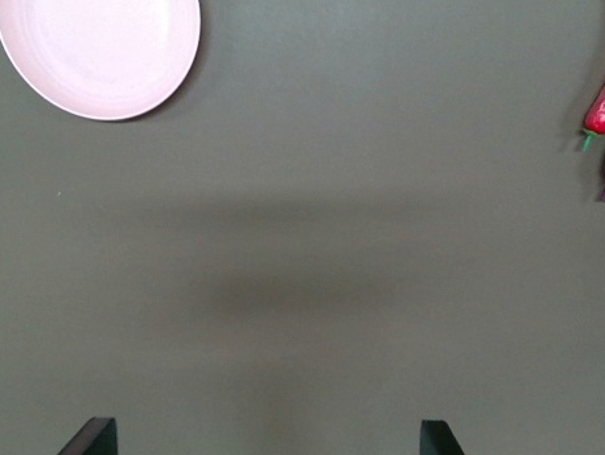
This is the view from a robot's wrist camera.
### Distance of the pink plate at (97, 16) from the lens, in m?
approx. 0.514 meters

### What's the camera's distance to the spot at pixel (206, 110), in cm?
approx. 54.5 centimeters

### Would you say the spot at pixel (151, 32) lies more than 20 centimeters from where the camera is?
yes

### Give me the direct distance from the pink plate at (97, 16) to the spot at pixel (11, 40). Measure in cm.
approx. 8.6 centimeters

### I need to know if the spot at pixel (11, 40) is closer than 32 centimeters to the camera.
no

